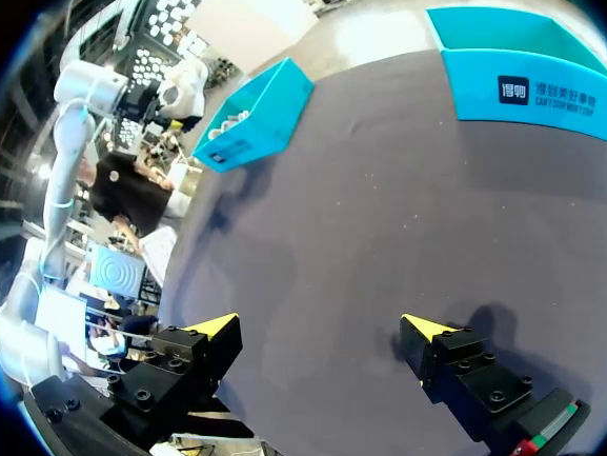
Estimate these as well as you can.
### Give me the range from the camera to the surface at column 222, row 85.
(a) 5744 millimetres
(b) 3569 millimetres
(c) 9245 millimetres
(a) 5744 millimetres

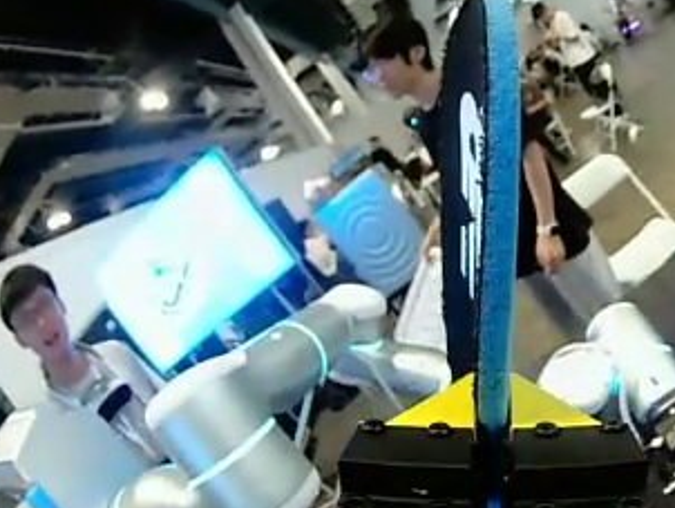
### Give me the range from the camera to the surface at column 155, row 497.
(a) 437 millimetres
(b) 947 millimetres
(a) 437 millimetres

